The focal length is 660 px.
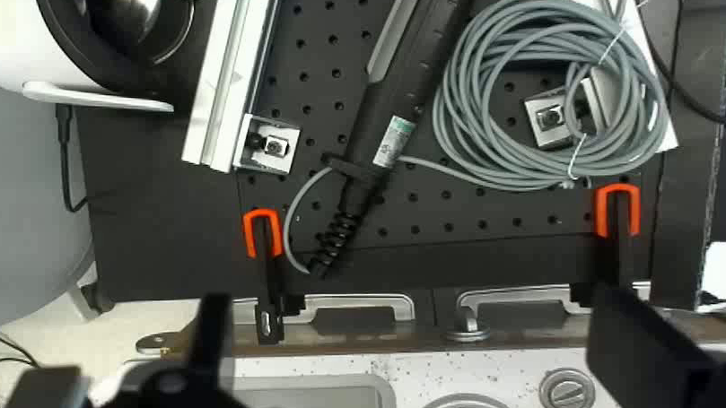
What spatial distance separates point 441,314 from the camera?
0.756 meters

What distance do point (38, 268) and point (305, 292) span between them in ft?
1.578

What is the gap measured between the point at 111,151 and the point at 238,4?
0.167 metres

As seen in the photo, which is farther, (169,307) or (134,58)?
(169,307)

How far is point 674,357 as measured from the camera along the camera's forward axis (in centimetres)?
13.1

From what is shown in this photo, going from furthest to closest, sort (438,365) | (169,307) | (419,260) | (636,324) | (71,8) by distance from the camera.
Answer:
1. (169,307)
2. (438,365)
3. (419,260)
4. (71,8)
5. (636,324)

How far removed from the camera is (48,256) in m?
0.823

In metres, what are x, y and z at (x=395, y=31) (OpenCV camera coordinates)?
(0.022, -0.123, 0.483)

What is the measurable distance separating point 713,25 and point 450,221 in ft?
0.731

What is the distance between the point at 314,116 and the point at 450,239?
142 mm

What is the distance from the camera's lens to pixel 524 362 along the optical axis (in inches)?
26.93

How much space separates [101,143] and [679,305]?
47.0 centimetres

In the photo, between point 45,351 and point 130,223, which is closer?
point 130,223

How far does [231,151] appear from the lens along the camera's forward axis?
0.486 meters

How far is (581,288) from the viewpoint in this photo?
1.764 ft

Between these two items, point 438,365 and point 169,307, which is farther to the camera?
point 169,307

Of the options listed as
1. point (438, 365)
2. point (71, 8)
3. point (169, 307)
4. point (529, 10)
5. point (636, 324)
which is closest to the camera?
point (636, 324)

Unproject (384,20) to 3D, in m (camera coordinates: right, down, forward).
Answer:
(0.015, -0.136, 0.500)

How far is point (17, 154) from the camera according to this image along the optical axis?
812 millimetres

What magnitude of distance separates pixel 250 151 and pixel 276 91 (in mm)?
50

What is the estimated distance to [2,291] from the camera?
0.832m

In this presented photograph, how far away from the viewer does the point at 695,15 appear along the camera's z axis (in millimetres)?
491

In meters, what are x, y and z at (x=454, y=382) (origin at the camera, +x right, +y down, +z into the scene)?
(0.095, 0.188, 0.695)
